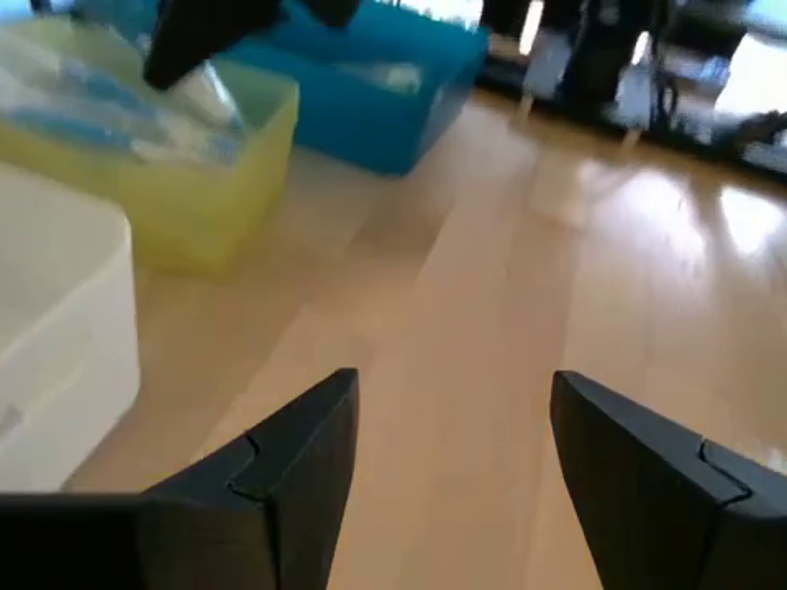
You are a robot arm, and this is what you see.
**Question:** The white bin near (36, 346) - right of the hand or not? Reply YES or NO.
**Answer:** NO.

**Question:** The white bin — depth?
**Answer:** 6.0 inches.

